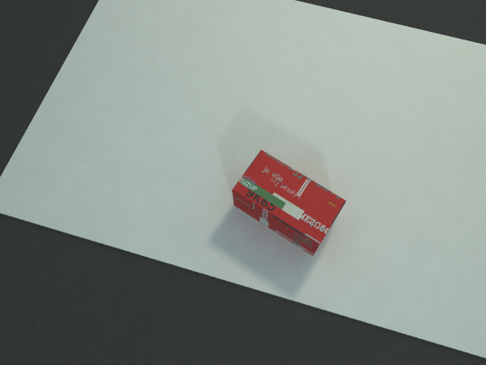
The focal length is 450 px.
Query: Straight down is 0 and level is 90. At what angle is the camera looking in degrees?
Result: Roughly 21°.
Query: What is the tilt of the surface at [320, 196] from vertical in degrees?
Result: Roughly 90°.
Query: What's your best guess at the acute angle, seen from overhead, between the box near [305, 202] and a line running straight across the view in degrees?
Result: Roughly 34°.
